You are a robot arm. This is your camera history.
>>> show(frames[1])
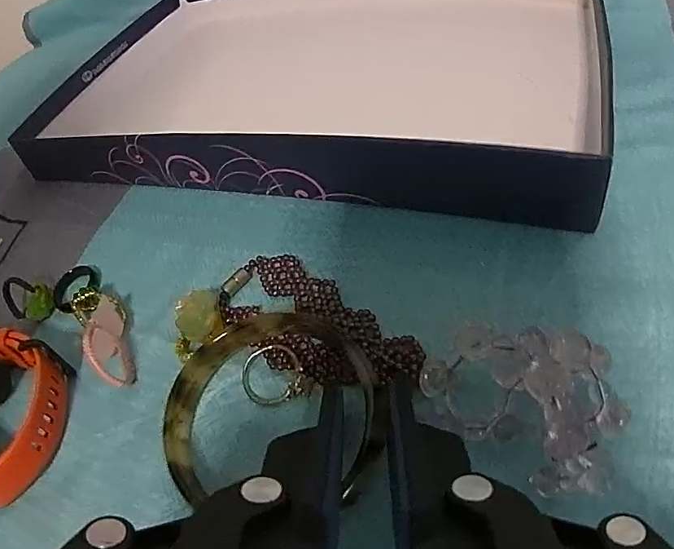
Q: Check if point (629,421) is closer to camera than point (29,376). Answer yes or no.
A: yes
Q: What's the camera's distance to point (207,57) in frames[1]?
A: Roughly 28.8 centimetres.
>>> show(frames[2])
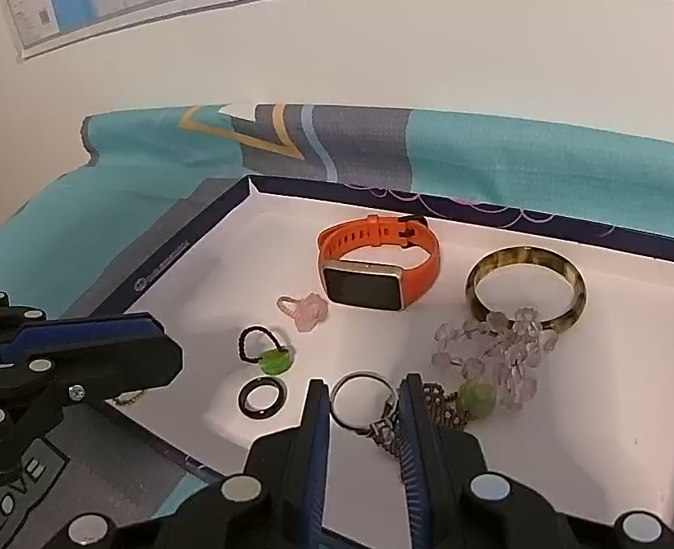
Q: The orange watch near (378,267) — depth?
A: Depth: 24.5 centimetres.
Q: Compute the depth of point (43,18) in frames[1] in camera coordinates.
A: Approximately 48.5 centimetres.
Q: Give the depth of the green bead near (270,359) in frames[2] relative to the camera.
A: 23.3 centimetres or so.
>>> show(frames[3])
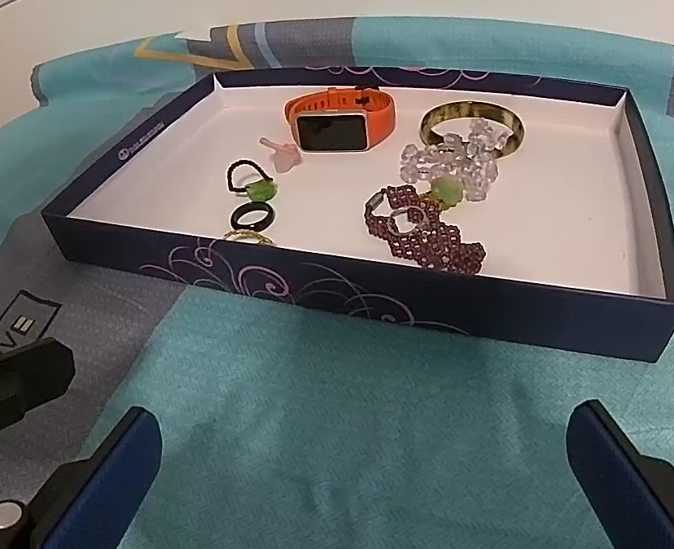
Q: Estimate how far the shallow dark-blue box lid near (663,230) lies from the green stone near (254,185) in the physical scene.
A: It comes to 19.8 centimetres.
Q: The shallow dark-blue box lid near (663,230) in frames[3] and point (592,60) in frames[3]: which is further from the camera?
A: Point (592,60) in frames[3] sits farther back.
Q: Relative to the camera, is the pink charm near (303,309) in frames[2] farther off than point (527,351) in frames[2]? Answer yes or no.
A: yes
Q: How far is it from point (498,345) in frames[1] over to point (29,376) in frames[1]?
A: Around 16.9 centimetres.
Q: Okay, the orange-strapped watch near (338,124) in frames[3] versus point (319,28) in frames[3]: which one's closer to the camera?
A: Looks like the orange-strapped watch near (338,124) in frames[3].
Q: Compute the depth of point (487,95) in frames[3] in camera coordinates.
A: About 29.2 centimetres.
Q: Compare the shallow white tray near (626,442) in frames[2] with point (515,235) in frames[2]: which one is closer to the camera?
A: It's the shallow white tray near (626,442) in frames[2].
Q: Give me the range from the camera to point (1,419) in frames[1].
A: That's 15.6 centimetres.
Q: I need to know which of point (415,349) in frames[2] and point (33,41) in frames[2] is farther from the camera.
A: It would be point (33,41) in frames[2].
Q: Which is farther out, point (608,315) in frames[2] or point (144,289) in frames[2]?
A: It would be point (144,289) in frames[2].
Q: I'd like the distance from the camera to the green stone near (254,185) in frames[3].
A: That's 25.7 centimetres.
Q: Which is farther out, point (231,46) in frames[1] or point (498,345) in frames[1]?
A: Point (231,46) in frames[1] is the more distant one.
